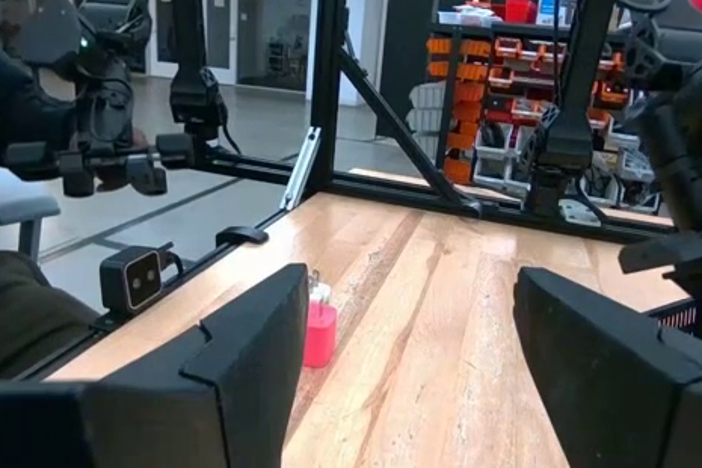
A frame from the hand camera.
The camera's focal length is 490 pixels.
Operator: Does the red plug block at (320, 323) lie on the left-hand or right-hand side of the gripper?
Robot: left
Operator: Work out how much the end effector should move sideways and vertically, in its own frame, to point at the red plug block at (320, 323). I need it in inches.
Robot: left: 1.7, then down: 6.8
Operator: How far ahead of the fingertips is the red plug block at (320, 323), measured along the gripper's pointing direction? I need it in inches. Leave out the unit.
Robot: 9.0
